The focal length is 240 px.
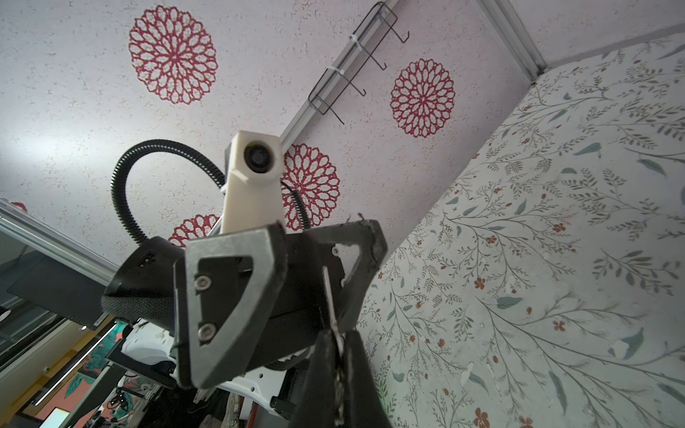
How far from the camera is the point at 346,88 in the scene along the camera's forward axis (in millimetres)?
564

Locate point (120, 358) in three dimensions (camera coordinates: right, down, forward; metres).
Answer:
(-0.332, 0.213, 0.362)

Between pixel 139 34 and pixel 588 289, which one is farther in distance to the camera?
pixel 139 34

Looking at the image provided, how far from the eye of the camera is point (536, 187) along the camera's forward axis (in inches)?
15.48

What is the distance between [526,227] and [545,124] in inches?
8.88

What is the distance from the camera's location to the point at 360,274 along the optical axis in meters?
0.117

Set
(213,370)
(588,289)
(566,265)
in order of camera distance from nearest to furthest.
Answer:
(213,370) < (588,289) < (566,265)

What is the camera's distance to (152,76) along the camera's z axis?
496mm

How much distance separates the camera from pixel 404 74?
57.6cm

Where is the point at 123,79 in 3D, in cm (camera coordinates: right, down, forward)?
(-44.2, -24.7, 48.8)

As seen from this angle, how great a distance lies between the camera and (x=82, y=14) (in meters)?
0.451

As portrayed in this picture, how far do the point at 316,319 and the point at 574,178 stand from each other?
1.394 feet

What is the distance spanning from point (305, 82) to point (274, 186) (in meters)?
0.449

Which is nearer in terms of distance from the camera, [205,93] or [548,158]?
[548,158]

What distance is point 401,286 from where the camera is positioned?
508 millimetres

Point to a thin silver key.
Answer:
(329,296)

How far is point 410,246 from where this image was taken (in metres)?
0.563

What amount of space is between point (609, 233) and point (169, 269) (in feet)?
1.520
